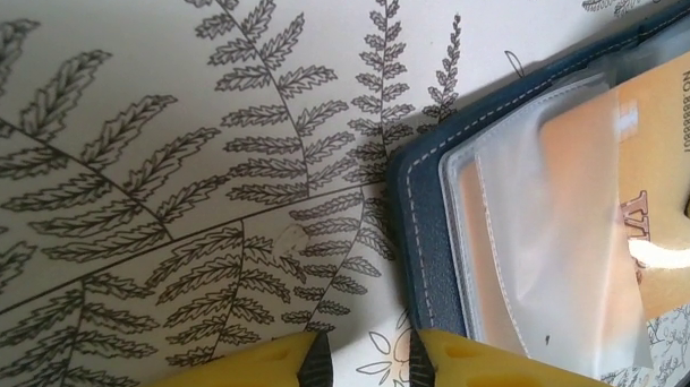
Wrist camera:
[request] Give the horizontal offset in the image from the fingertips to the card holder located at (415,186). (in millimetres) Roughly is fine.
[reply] Best guess: 9mm to the right.
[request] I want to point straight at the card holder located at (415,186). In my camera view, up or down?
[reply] Camera frame says up.
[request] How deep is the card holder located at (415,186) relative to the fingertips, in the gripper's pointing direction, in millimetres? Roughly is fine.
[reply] Something like 10mm.
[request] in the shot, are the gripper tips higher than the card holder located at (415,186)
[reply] No.
